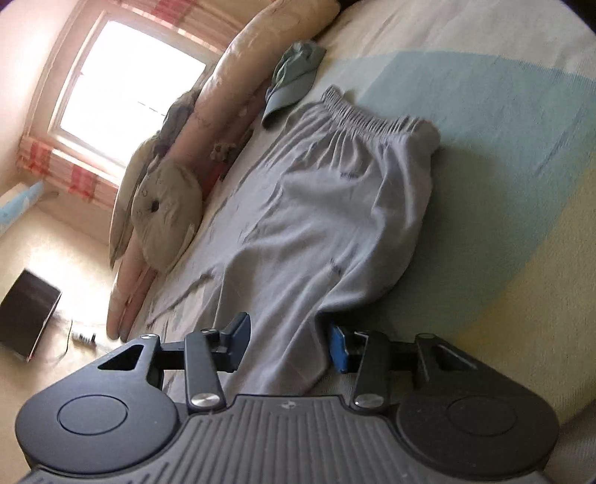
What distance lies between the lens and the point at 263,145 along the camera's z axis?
50.8 cm

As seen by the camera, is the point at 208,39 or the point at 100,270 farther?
the point at 100,270

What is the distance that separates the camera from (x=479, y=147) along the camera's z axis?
11.0cm

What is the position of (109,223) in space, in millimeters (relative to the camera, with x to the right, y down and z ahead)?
(-1886, -335, 2455)

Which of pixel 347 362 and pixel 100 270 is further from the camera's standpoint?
pixel 100 270

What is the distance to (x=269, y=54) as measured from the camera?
25.79 inches

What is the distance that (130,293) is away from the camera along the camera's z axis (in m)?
1.158

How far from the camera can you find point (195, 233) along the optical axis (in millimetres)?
704

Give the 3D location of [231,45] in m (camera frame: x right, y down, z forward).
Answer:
(-0.200, -0.728, 0.745)

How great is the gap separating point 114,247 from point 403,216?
4.289 feet

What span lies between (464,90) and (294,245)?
17.7 centimetres

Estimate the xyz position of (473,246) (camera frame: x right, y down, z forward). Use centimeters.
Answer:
(7.9, -0.4, 10.1)

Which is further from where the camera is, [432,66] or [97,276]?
[97,276]

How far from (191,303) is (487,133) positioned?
0.460m

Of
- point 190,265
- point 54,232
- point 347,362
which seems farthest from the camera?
point 54,232

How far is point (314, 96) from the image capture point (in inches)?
15.78

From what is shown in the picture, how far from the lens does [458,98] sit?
13.1cm

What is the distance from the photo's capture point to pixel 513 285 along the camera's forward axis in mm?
80

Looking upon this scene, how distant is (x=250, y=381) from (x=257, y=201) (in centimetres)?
23.6

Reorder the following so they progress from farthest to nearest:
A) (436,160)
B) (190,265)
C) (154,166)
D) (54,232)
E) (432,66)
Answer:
1. (54,232)
2. (154,166)
3. (190,265)
4. (432,66)
5. (436,160)

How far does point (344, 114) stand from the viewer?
230mm

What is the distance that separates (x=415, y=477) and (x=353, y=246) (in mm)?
143

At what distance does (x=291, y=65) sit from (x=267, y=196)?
1.141ft
